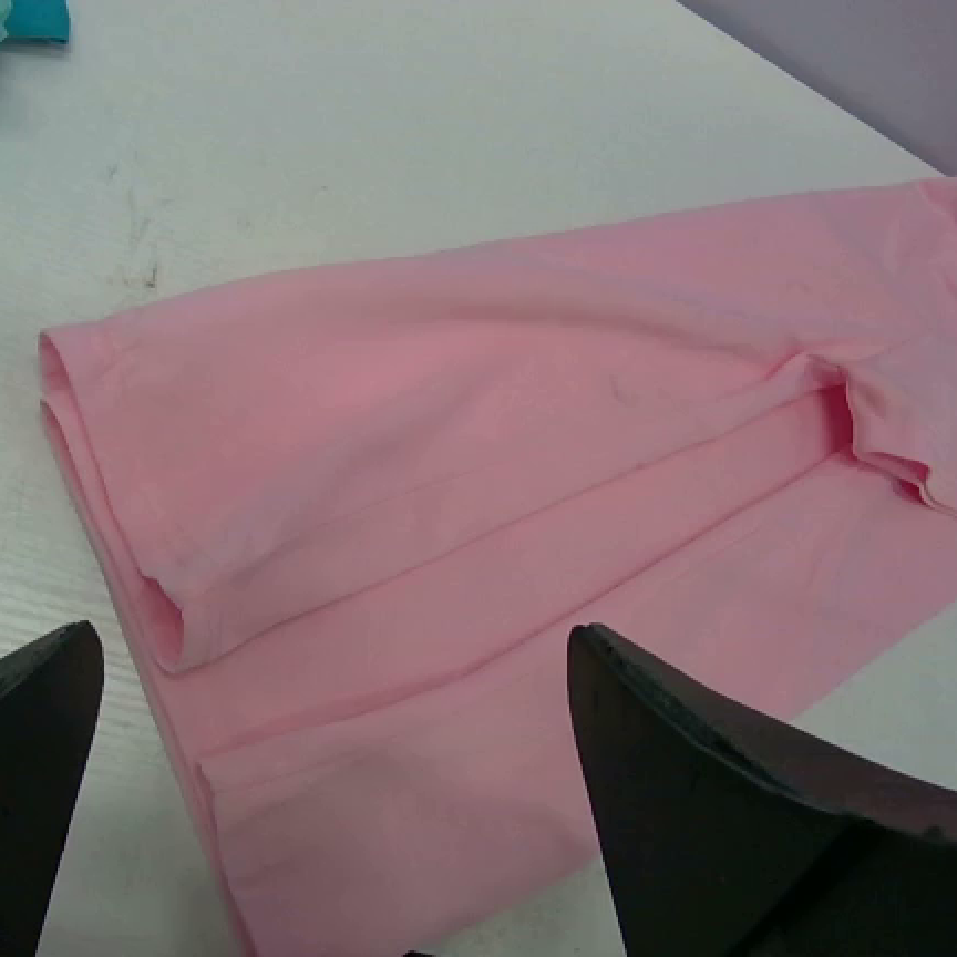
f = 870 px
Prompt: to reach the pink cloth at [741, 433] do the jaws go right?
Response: yes

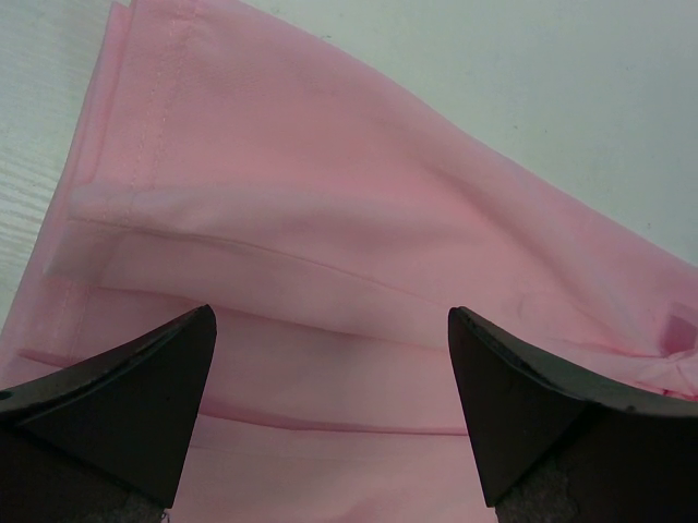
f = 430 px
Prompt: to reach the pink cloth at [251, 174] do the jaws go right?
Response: no

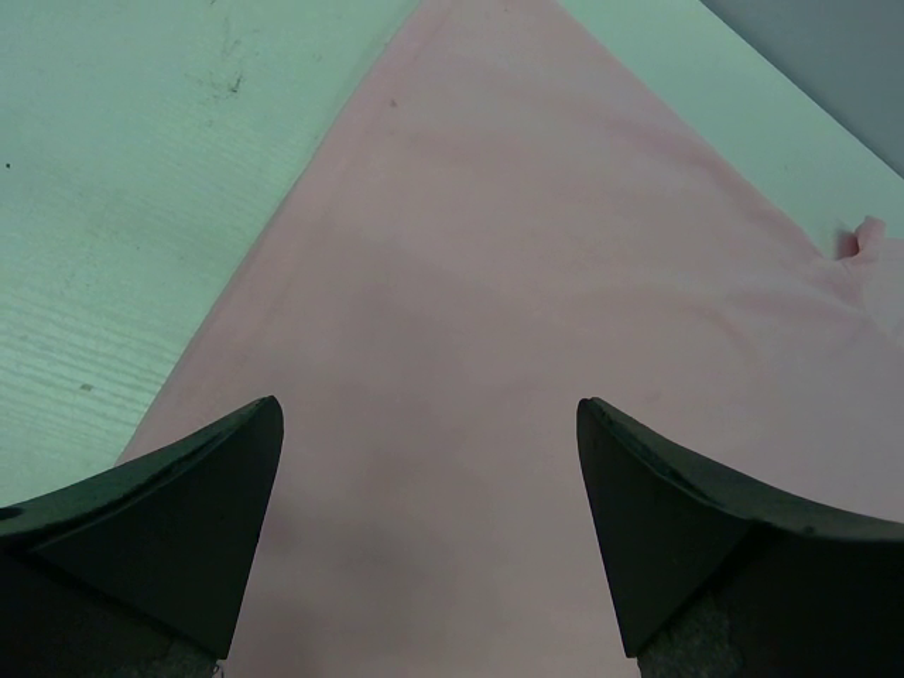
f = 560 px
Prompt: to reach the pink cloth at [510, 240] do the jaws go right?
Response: yes

